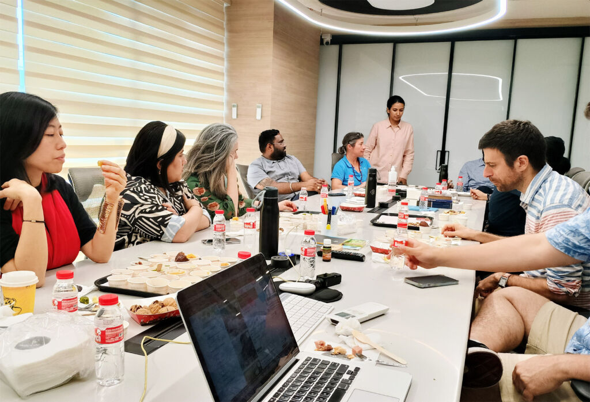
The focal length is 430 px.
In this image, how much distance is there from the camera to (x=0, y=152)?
150 centimetres

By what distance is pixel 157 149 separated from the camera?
2152 millimetres

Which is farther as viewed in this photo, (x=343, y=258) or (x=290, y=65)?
(x=290, y=65)

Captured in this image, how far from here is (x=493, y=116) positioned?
6.10 metres

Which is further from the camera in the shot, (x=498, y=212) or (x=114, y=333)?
(x=498, y=212)

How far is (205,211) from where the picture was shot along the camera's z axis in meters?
2.48

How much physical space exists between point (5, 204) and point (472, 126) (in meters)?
6.00

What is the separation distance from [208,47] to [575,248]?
4.52 metres

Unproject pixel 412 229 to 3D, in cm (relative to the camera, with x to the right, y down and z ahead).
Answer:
(65, 16, 242)

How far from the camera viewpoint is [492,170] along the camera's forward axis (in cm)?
236

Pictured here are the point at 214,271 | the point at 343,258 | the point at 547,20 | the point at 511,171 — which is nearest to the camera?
the point at 214,271

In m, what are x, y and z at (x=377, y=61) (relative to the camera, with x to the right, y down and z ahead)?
(1.24, -2.11, 6.56)

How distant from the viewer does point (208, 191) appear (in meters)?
2.81

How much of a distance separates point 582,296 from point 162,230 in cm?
188

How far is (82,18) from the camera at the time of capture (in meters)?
3.46

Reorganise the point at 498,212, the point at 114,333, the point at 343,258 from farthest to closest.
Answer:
the point at 498,212, the point at 343,258, the point at 114,333

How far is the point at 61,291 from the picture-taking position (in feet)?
3.53

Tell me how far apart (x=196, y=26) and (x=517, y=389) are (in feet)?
15.1

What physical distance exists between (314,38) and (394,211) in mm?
4152

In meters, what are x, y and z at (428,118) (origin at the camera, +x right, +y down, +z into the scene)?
(1.98, -1.23, 6.41)

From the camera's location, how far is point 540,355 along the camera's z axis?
1334 mm

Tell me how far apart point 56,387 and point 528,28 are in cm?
662

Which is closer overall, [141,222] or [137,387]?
[137,387]
